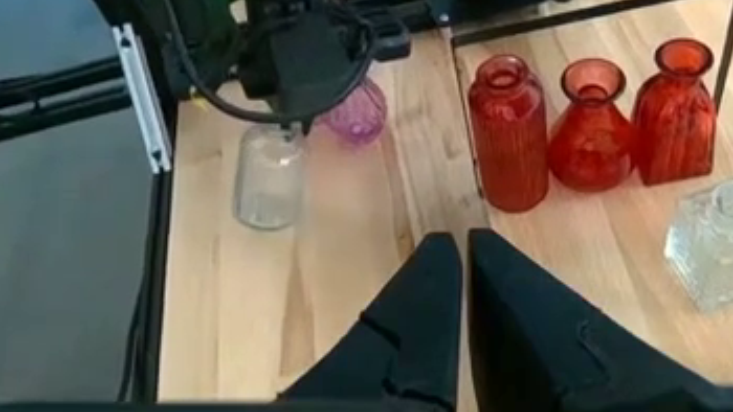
**Question:** Would you say the surface at (164, 375) lies more than 400 mm from where the camera is? True or false?
**Answer:** True

**Question:** Compute the norm of the vector from the surface at (250, 226) to the surface at (164, 375). Report lengths in mm. A rough figure will do. Leave out the unit.
**Answer:** 147

**Question:** How far is the surface at (179, 254) from me, looking through this camera (mm)? A rough figure will do. Leave out the unit.
**Answer:** 642

